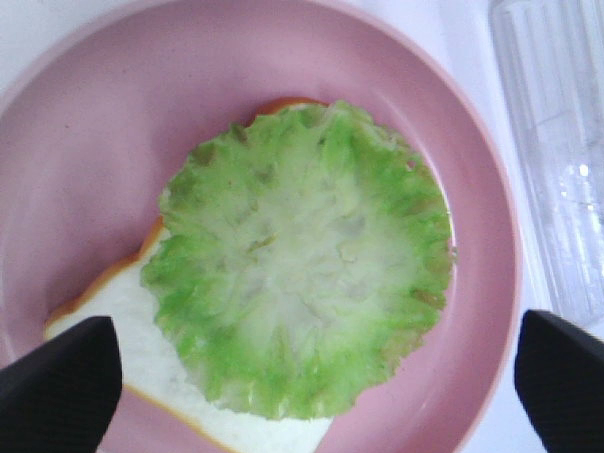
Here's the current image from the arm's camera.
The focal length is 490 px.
Along the approach vector, what's the offset from the TCP to the plate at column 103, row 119 (inches)?
Answer:
Approx. 3 inches.
up/down in my cam frame to face the plate
Answer:
Up.
In the left-right direction, how far is the plate from the fingers (inches)?
Answer:
Left 3 inches.
